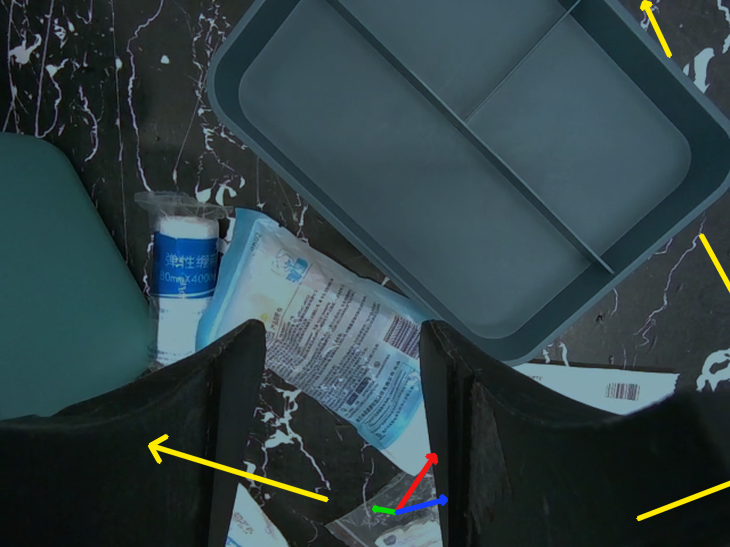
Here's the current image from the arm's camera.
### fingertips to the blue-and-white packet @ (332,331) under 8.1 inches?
yes

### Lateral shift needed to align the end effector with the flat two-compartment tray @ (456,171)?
2.3 inches right

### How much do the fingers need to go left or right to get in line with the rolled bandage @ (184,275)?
3.4 inches left

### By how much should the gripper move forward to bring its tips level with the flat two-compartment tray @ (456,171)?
4.3 inches

